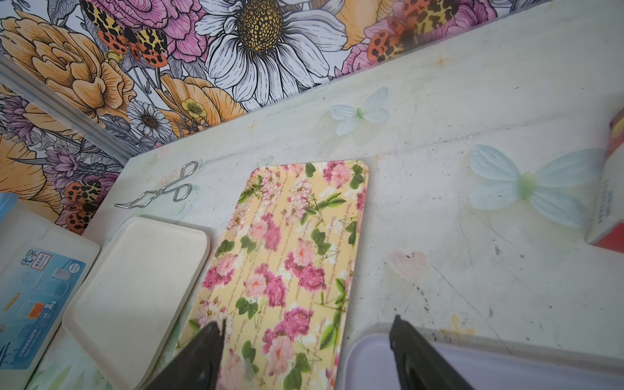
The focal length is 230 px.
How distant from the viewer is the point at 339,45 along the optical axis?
0.466m

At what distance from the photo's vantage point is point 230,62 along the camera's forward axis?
509 millimetres

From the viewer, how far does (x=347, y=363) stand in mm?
209

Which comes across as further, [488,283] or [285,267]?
[285,267]

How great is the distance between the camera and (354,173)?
0.329 meters

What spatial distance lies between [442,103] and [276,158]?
27.9 cm

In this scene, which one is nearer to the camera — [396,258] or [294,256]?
[396,258]

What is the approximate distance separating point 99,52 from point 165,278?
515 mm

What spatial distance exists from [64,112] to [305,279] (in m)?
0.845

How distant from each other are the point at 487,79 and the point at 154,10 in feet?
1.945

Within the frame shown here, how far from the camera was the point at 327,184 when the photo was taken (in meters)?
0.338

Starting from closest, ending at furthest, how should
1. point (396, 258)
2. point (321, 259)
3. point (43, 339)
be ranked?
1. point (396, 258)
2. point (321, 259)
3. point (43, 339)

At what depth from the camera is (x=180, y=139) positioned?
0.649m

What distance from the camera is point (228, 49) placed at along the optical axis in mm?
489

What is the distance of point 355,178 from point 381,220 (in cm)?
7.2

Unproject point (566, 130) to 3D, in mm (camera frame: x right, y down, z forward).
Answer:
(272, -64, 249)

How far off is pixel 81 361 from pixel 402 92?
673mm

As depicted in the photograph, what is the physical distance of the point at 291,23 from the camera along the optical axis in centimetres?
44.0

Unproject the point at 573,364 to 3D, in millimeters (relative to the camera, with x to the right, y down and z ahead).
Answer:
(187, 113, 162)

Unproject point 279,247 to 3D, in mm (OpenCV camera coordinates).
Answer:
(-45, 69, 312)

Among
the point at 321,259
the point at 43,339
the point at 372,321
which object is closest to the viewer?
the point at 372,321

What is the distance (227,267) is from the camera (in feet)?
1.099
